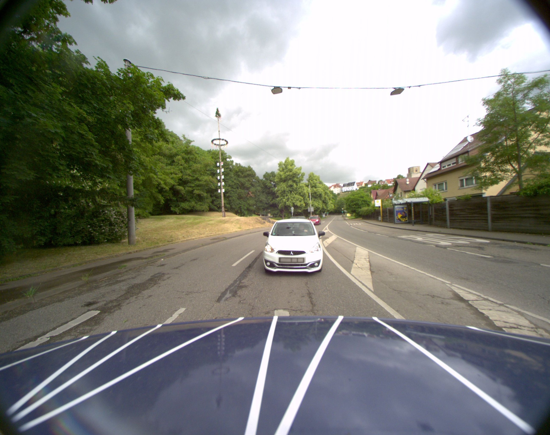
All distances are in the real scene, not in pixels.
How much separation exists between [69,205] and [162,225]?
13515mm

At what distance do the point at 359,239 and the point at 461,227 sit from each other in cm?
735

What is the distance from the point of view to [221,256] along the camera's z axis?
848 cm

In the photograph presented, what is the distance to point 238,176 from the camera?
6021 cm

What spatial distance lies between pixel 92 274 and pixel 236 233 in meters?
13.6

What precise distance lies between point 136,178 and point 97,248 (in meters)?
4.50

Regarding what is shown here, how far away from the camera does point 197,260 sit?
7.81 meters

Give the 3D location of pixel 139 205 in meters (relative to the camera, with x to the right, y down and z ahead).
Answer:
(-6.53, -0.65, 9.21)

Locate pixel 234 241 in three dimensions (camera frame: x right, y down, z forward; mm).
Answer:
(-2930, 1554, 13629)

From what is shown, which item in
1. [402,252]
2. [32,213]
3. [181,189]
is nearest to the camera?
[32,213]

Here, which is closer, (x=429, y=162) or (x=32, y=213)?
(x=32, y=213)

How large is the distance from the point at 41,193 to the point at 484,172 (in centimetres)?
2140

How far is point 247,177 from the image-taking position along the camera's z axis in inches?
2394

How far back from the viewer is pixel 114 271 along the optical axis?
6.23m

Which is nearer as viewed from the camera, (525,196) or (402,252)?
(402,252)

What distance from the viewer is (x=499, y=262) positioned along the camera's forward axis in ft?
20.7

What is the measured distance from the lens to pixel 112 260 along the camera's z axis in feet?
25.9

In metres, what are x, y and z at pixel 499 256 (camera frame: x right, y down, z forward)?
(7.93, 1.31, 6.85)

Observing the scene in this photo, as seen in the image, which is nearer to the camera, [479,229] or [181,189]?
[479,229]

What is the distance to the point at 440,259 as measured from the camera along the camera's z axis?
699cm

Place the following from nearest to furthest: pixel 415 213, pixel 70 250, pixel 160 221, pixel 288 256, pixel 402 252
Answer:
1. pixel 288 256
2. pixel 402 252
3. pixel 70 250
4. pixel 415 213
5. pixel 160 221

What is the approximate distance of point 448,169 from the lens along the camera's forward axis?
2611 cm

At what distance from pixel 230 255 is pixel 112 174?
209 inches
